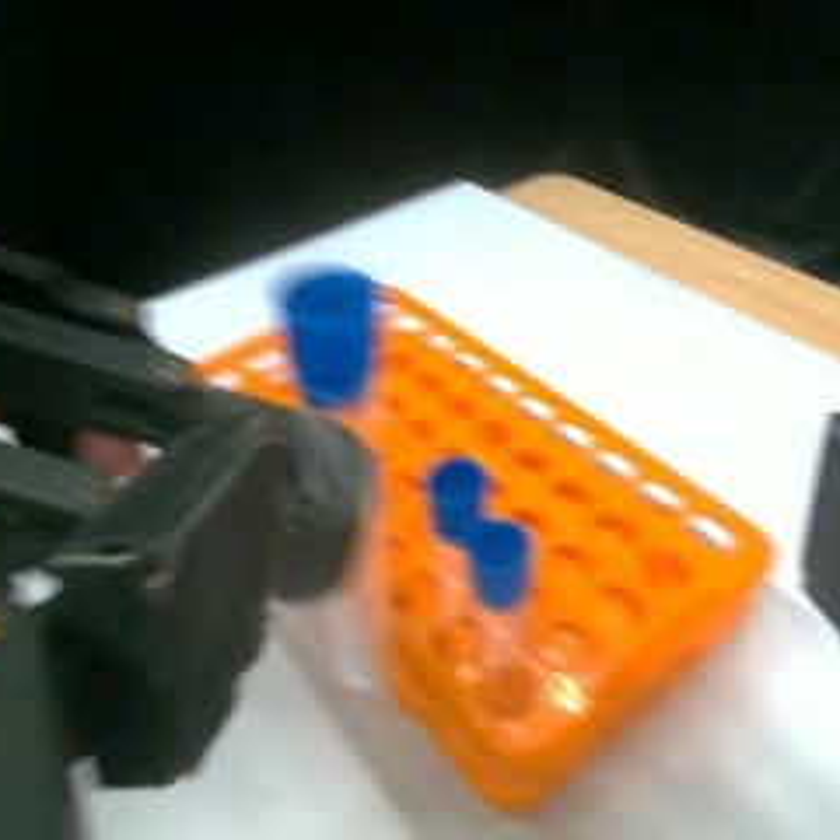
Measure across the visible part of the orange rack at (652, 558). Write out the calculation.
Actual size ≈ 12.9 cm
Edges: (402, 701), (590, 418)
Apparent size = √((590 − 402)² + (701 − 418)²) = 340 px
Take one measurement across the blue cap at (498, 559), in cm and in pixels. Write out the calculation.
Actual size ≈ 2.0 cm
Edges: (495, 607), (501, 523)
Apparent size = √((501 − 495)² + (607 − 523)²) = 84 px
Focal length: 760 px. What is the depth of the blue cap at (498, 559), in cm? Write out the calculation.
Depth = focal length × actual size ÷ apparent size = 760 × 2.0 ÷ 84 = 18.1 cm
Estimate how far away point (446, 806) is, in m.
0.244
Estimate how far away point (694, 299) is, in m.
0.460
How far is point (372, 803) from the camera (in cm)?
24.6
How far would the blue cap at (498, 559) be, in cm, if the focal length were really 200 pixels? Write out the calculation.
Depth = focal length × actual size ÷ apparent size = 200 × 2.0 ÷ 84 = 4.8 cm
